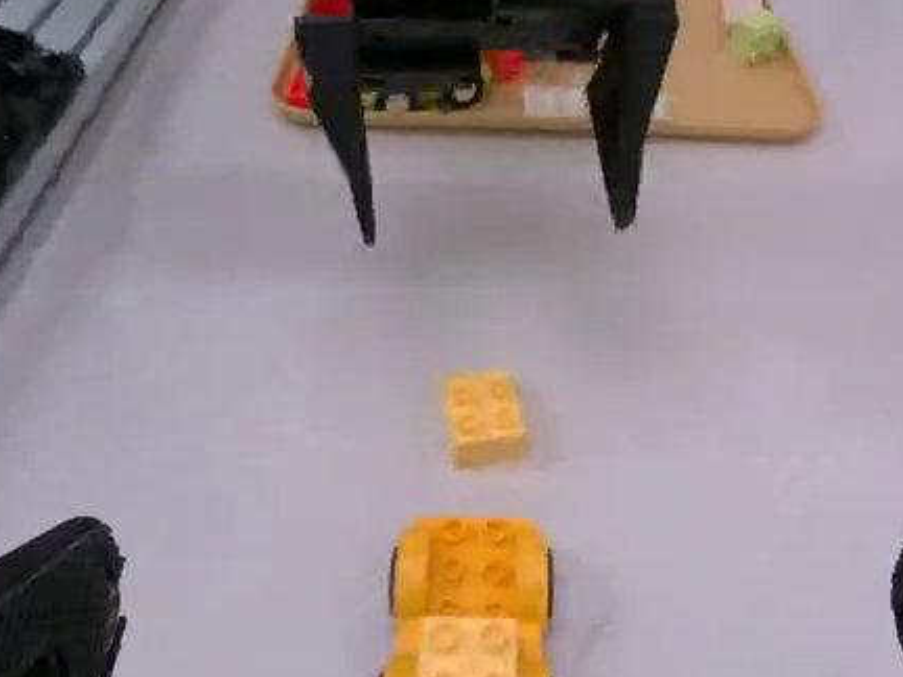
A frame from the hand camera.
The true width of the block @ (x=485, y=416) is 32 mm.
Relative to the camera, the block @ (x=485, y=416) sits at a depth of 356 mm.
